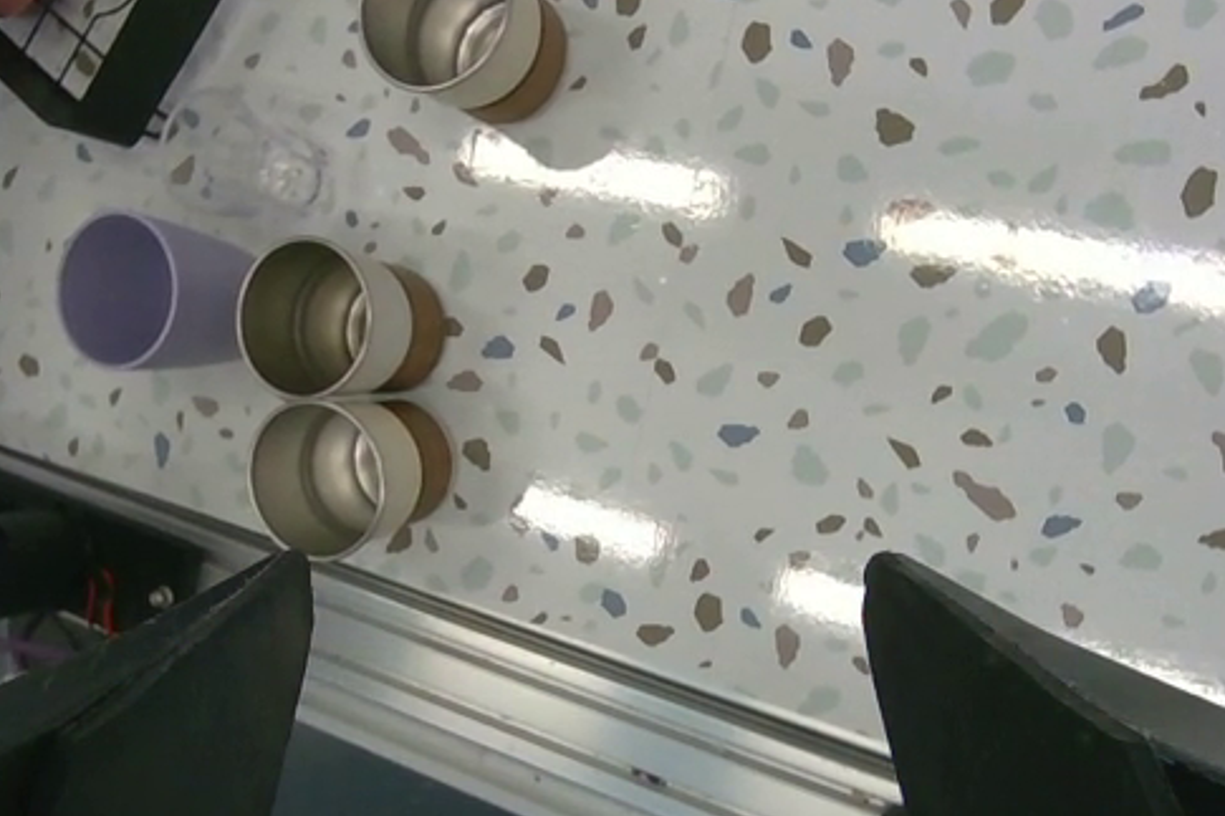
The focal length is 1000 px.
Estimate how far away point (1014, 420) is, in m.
0.437
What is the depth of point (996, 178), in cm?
43.5
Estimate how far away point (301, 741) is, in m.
0.576
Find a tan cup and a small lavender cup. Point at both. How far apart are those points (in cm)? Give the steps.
Tan cup: at (458, 26), depth ≈ 50.1 cm
Small lavender cup: at (150, 289), depth ≈ 52.5 cm
Gap in the image plane ≈ 21.1 cm
Depth gap = 52.5 - 50.1 = 2.4 cm
Straight-line distance = √(gap in the image plane² + depth gap²) = √(21.1² + 2.4²) = 21.2 cm
